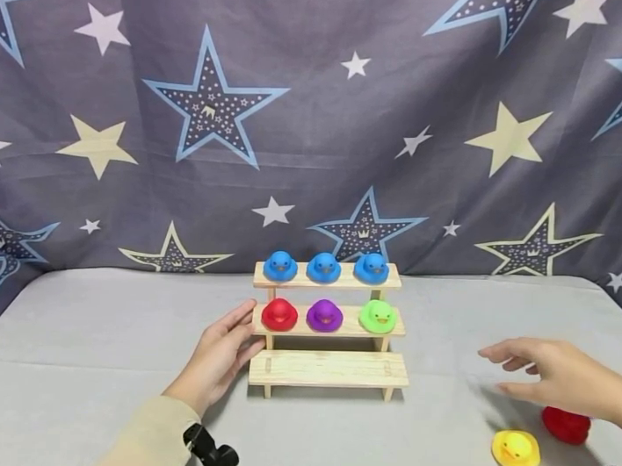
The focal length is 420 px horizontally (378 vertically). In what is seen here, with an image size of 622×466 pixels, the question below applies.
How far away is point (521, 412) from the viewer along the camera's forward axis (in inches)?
21.58

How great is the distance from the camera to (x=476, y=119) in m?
0.626

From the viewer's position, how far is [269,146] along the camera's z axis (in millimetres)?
584

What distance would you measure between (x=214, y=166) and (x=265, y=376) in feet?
1.064

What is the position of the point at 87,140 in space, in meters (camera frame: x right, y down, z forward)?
(-0.333, -0.153, 0.610)

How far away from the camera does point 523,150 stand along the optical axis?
0.608 metres

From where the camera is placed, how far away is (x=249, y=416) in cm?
52.0

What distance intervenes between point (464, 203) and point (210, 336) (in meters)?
0.451

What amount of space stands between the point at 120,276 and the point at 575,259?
2.627 feet

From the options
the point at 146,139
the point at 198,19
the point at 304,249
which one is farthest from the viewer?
the point at 304,249

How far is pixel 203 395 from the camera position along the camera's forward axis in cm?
46.1

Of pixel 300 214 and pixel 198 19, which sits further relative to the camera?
pixel 300 214

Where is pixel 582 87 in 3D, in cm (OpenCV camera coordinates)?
(33.8, -20.2, 55.5)

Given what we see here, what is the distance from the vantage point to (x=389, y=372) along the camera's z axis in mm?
545

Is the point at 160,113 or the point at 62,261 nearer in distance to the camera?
the point at 160,113

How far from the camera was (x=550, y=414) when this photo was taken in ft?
1.717

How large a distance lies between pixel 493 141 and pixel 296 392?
482 mm

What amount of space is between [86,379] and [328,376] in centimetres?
32.8

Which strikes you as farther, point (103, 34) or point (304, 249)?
point (304, 249)

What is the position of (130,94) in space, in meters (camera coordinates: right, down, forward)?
(-0.252, -0.215, 0.576)

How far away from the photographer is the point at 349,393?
56.1 cm

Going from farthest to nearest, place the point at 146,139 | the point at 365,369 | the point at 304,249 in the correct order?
the point at 304,249, the point at 146,139, the point at 365,369

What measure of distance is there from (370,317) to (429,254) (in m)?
0.251
